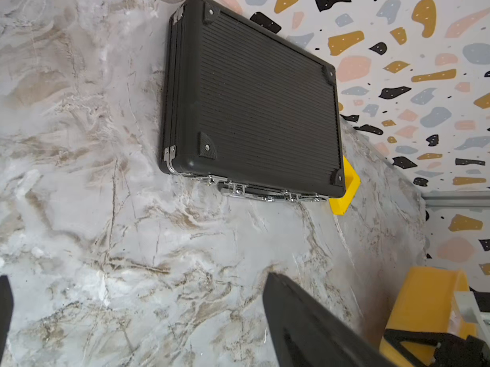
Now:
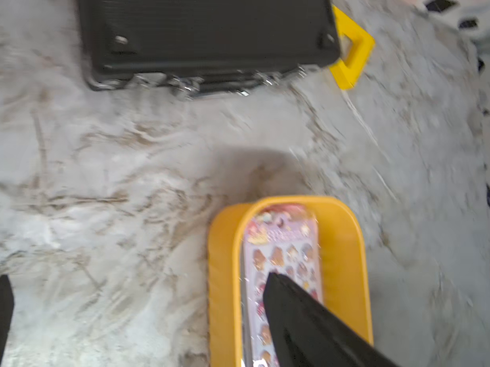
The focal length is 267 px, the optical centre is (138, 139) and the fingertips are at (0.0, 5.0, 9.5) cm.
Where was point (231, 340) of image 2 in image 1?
out of view
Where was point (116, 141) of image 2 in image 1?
[169, 218]
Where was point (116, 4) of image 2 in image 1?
[207, 119]
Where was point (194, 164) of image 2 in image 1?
[223, 253]
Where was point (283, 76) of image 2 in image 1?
[302, 197]
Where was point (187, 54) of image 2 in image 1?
[246, 168]
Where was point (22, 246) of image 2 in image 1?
[80, 297]
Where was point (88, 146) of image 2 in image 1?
[148, 217]
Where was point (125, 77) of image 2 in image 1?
[200, 173]
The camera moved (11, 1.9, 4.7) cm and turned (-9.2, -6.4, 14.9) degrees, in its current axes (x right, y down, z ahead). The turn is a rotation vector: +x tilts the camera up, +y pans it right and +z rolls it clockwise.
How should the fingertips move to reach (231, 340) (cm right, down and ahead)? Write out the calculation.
Same point in image 1: out of view, so can't triangulate
Estimated depth ~ 24.4 cm
Right of the camera ~ 8.5 cm
Down from the camera ~ 17.3 cm
From the fingertips = (right, down, depth) - fingertips = (8.5, 17.3, 24.4) - (0.0, 5.0, 9.5) = (8.5, 12.3, 14.9) cm
Is that point where the fingertips would close? no
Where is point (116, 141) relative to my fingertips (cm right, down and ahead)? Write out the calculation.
Same point in image 1: (169, 218)
Lens distortion: small
With the camera's turn undone = (169, 218) rotated by (9.2, 6.4, -14.9) degrees = (212, 161)
Shift in x = 212 - 116 = 96 px
Pixels from centre = 212 - 138 = 74 px
Depth = (focal length * move right - pixels from centre * move ahead) / shift = (267 * 11 - 74 * 4.7) / 96 = (2937 - 347.8) / 96 = 2589.2 / 96 = 27.0 cm
Right of the camera = (x - centre x) * depth / focal length = (116 - 138) * 27.0 / 267 = -2.2 cm
Down from the camera = (y - centre y) * depth / focal length = (141 - 139) * 27.0 / 267 = 0.2 cm
From the fingertips = (right, down, depth) - fingertips = (-2.2, 0.2, 27.0) - (0.0, 5.0, 9.5) = (-2.2, -4.8, 17.5) cm
Is that point where the fingertips would close? no
